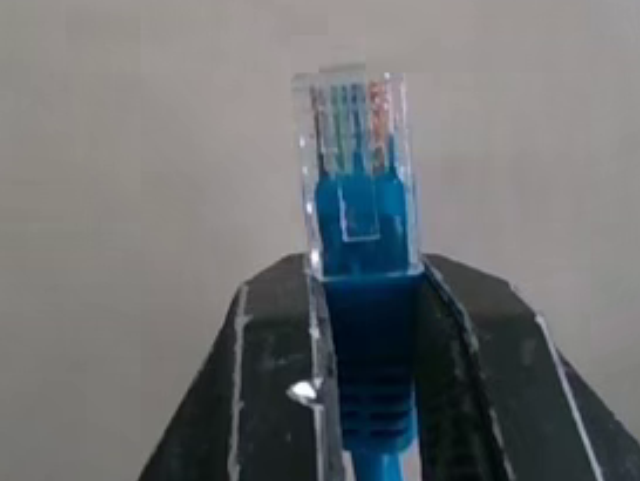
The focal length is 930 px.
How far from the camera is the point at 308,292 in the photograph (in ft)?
0.28

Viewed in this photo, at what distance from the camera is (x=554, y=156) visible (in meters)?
0.12

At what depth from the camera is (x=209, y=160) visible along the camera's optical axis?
0.394 ft

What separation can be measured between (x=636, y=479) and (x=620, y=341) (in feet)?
0.19

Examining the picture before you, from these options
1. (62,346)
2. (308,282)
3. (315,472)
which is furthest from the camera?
(62,346)

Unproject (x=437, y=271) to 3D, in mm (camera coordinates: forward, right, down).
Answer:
(91, 11, 3)

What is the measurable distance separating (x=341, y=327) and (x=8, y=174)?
0.175 ft

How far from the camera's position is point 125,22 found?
0.397 ft

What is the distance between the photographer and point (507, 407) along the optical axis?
70 millimetres

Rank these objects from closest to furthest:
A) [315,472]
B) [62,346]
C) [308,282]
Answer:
[315,472], [308,282], [62,346]

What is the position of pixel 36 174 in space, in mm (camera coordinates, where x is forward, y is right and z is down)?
(120, -37, -9)

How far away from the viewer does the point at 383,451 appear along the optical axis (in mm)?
99

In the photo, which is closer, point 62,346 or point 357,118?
point 357,118

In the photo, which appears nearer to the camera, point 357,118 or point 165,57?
point 357,118

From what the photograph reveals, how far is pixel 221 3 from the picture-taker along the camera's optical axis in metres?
0.12

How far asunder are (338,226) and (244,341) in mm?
21

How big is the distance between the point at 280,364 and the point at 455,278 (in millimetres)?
24

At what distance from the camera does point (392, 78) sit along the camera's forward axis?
122mm

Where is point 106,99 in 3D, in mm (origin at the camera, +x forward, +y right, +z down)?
(120, -28, -19)

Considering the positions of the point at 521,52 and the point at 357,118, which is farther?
the point at 521,52

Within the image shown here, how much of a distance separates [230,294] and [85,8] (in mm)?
43

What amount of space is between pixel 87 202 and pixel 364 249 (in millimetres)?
44

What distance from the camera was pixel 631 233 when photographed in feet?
0.40
